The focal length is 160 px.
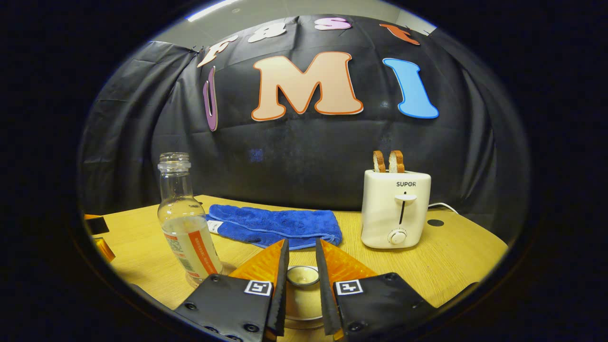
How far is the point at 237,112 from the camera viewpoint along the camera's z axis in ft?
1.675

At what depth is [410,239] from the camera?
0.216 m

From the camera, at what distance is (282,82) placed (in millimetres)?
440

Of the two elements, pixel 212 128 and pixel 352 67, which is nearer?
pixel 352 67

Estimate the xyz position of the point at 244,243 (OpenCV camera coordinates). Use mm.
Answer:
(-135, 176, 287)

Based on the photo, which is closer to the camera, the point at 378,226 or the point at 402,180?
the point at 402,180

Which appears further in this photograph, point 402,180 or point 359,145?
point 359,145

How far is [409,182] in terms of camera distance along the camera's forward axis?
0.215 m

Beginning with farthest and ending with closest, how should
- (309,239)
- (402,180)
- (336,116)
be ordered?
(336,116) > (309,239) > (402,180)

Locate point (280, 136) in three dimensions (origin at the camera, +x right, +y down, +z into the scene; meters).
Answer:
(-0.085, -0.149, 0.500)

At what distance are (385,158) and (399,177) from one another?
0.791ft

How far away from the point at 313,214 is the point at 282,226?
0.116 meters

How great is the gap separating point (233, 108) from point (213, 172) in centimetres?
33.9

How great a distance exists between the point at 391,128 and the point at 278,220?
464 millimetres

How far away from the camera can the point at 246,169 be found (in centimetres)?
56.5

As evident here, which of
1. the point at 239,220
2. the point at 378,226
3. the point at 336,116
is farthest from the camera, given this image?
the point at 336,116

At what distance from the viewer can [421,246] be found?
22.0 centimetres

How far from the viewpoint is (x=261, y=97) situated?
467mm

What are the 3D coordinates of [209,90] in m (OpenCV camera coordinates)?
(-0.430, -0.428, 0.479)

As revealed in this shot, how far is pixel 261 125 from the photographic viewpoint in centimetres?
50.3

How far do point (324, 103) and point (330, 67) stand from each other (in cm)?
17.4

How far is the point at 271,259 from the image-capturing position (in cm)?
9.9

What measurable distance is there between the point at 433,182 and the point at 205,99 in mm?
1043
